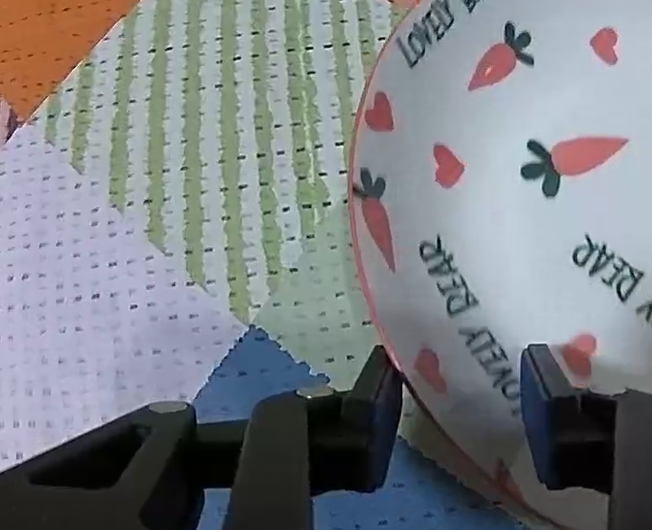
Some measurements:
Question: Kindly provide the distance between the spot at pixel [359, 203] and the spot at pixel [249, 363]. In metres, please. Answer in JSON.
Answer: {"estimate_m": 0.071}

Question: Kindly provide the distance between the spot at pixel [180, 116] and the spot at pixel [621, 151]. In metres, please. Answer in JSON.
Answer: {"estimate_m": 0.152}

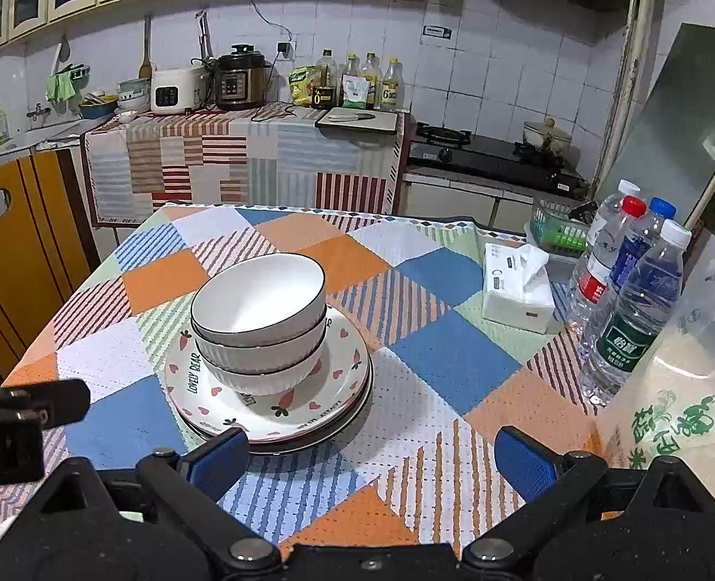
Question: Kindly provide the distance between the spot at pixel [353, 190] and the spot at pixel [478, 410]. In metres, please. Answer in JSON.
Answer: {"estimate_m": 1.197}

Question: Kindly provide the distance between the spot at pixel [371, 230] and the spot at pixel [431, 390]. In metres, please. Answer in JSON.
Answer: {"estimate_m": 0.366}

